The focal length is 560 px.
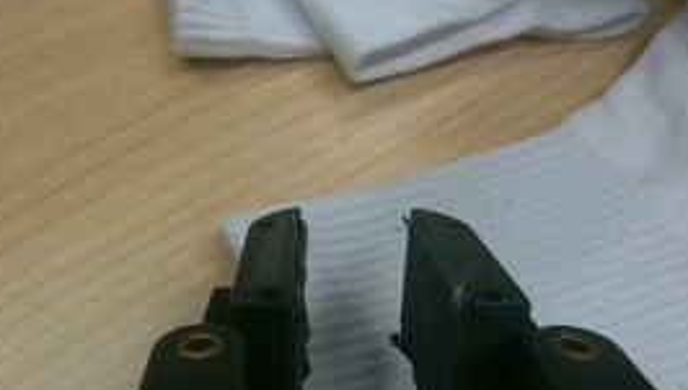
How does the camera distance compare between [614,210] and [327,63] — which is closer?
[614,210]

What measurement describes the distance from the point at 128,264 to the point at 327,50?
83 millimetres

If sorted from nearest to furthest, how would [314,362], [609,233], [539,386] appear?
[539,386] → [314,362] → [609,233]

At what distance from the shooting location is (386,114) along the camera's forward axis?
0.15 meters

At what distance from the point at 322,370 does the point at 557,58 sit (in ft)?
0.39

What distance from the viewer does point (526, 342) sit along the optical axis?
0.07 m

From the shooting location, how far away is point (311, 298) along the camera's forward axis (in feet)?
0.39

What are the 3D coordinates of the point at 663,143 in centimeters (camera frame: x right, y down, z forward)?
(8.0, -1.3, 14.9)

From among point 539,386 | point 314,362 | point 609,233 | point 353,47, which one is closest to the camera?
point 539,386

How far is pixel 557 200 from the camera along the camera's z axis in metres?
0.14

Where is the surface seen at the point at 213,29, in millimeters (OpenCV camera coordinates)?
(-37, -46, 159)

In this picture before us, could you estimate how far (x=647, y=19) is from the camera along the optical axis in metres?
0.19

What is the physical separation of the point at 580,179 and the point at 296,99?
76mm

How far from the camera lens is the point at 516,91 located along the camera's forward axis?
16.4cm

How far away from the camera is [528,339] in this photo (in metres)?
0.07

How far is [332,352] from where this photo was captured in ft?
0.37

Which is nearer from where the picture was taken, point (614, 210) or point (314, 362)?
point (314, 362)

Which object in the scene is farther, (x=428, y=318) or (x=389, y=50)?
(x=389, y=50)

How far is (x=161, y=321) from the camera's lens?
0.386 ft

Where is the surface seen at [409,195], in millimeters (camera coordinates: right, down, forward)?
(16, 0, 137)

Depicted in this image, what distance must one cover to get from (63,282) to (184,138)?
1.90 inches

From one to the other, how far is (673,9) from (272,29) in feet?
0.42

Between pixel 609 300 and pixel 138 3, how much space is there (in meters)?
0.15
